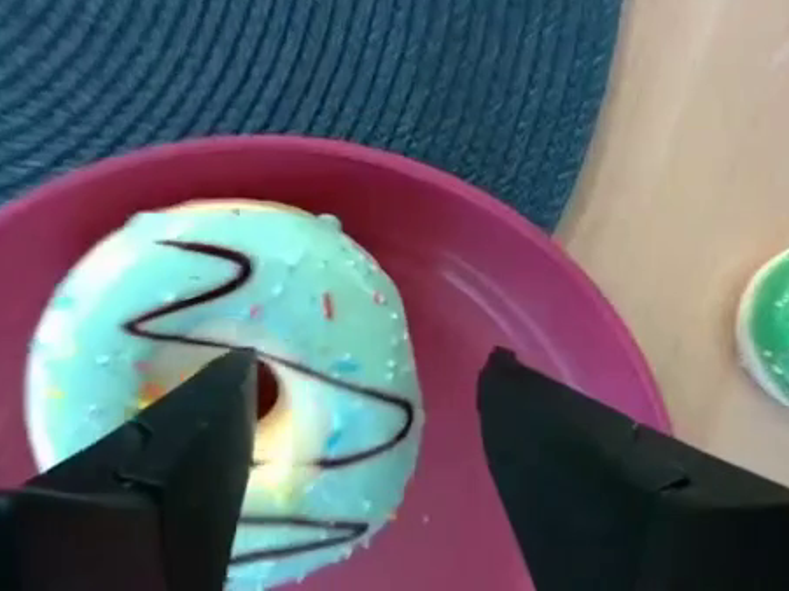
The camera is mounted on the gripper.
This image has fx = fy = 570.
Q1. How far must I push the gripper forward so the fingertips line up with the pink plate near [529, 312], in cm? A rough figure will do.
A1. 3 cm

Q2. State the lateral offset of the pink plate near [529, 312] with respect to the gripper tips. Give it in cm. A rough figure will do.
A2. right: 4 cm

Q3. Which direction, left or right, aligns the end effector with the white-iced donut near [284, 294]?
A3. left

